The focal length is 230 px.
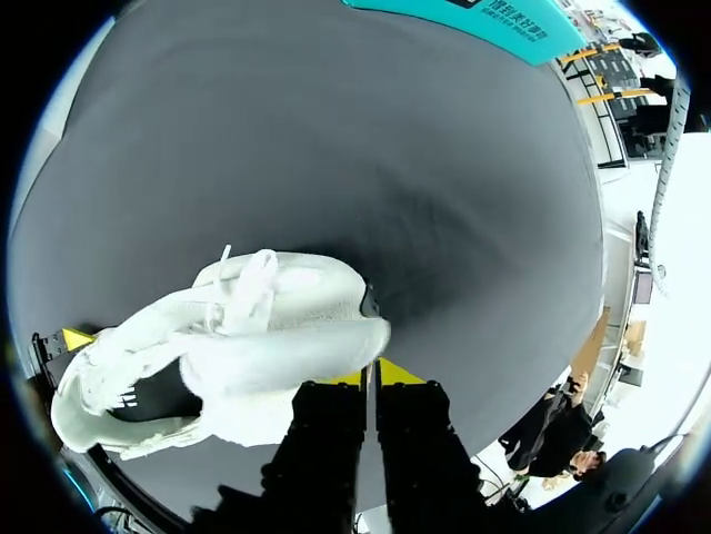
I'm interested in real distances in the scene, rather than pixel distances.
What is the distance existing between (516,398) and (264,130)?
1.570 feet

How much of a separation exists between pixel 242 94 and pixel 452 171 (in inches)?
7.71

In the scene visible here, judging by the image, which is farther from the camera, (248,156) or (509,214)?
(509,214)

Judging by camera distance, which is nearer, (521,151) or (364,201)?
(364,201)

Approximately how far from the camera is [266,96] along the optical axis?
129mm

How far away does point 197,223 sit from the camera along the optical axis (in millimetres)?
129

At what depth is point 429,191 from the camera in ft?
0.612

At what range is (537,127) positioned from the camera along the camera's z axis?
23.9 centimetres

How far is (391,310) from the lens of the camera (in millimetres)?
189

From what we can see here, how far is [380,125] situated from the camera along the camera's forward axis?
0.537ft

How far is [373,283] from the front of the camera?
0.593ft

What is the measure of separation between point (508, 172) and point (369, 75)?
0.183m

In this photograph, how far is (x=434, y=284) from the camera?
0.200 meters

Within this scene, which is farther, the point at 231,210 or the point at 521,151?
the point at 521,151

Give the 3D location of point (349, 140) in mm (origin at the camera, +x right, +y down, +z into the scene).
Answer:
(-18, -102, 158)

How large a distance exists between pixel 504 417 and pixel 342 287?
38.5 cm

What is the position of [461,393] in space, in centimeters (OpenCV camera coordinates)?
(10.6, 14.2, 23.8)

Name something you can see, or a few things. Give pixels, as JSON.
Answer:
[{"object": "white tongue", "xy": [294, 334]}]
